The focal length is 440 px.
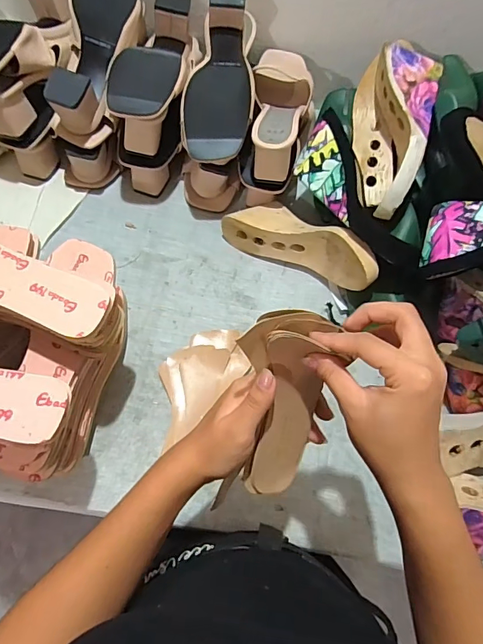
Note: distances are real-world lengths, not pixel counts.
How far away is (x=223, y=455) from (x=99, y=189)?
0.518m

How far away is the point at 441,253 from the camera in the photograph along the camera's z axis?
1.534 feet

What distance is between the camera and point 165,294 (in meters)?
0.620

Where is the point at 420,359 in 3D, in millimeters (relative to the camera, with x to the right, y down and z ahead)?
(114, 24, 276)

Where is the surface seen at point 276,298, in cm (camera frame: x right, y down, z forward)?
(5.0, -3.4, 62.9)

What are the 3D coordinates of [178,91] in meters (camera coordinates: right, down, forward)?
(-0.080, -0.295, 0.559)

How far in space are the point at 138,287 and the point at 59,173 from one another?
0.240 m

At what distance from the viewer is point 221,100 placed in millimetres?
565

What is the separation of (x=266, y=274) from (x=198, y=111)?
236 millimetres

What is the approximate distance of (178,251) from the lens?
65.0cm

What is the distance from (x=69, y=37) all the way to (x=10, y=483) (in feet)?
1.966

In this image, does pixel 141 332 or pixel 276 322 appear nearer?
pixel 276 322

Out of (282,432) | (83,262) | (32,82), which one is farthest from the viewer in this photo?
(32,82)

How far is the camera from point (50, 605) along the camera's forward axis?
30.0cm

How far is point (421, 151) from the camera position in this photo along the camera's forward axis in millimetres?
527

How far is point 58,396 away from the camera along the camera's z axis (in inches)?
14.84

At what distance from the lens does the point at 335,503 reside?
517 millimetres

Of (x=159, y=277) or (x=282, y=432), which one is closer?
(x=282, y=432)

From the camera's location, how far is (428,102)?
56.0 cm

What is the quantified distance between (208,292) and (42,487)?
0.325 meters

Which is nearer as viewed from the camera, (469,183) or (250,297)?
(469,183)

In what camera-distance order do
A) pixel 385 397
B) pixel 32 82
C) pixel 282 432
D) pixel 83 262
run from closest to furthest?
1. pixel 385 397
2. pixel 282 432
3. pixel 83 262
4. pixel 32 82

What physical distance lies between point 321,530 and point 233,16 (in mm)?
674
